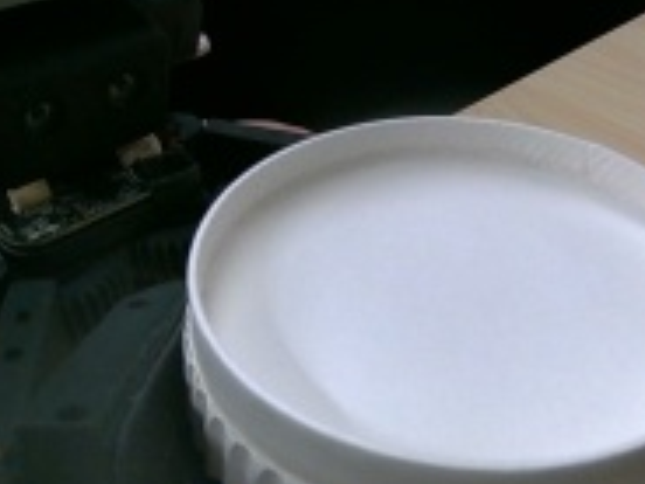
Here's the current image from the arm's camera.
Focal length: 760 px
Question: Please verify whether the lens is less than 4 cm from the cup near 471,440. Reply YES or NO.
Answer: NO.

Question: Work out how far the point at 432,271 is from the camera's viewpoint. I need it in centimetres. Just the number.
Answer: 7.4

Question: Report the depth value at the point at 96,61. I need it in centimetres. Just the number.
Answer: 15.5

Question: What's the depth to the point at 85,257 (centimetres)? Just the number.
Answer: 16.9

